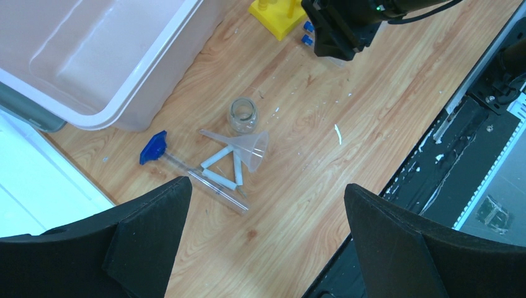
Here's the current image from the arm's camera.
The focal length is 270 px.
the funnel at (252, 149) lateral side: left
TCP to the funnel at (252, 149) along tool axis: 16.5 centimeters
